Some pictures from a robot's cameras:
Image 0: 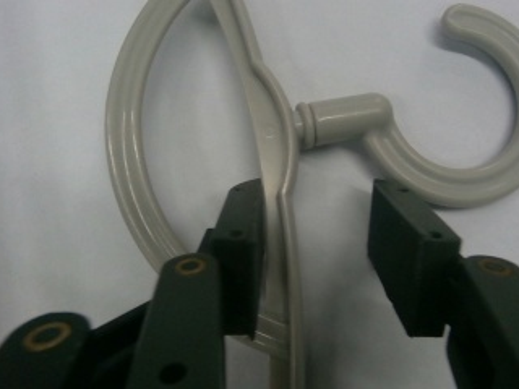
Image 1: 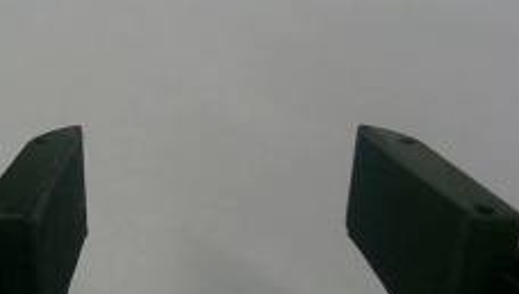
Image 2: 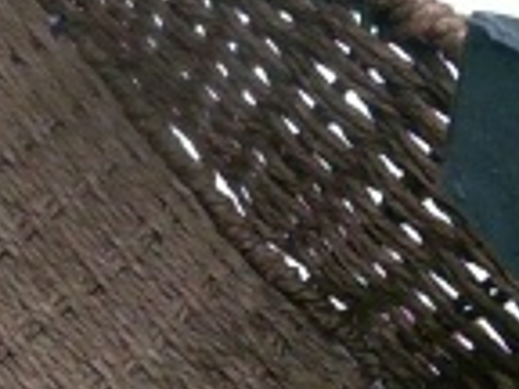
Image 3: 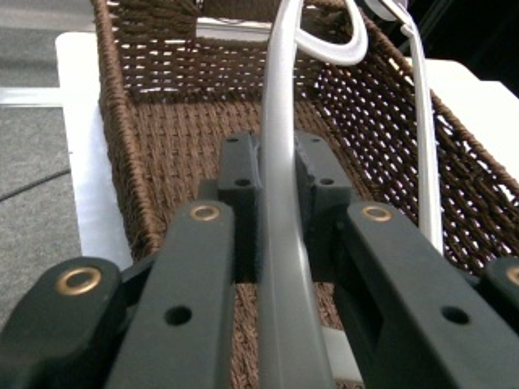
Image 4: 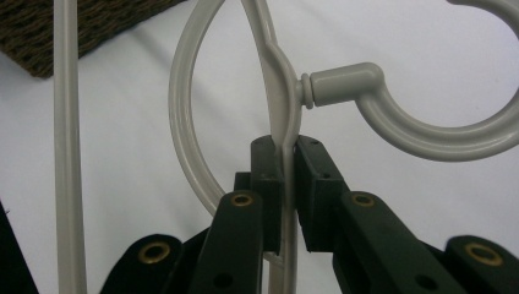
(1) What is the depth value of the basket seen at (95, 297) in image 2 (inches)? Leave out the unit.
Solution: 9.1
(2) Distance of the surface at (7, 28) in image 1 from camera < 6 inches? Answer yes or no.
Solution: No
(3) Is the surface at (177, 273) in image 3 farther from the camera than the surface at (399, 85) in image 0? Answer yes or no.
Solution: No
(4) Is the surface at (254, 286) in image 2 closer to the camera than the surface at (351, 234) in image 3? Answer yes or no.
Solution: No
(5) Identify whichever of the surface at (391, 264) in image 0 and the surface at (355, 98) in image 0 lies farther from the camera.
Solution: surface at (355, 98) in image 0
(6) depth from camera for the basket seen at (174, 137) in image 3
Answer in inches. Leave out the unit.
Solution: 13.3
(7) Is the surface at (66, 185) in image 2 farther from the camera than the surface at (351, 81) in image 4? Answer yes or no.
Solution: Yes
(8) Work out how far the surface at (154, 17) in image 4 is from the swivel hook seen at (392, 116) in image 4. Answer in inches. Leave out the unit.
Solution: 12.3
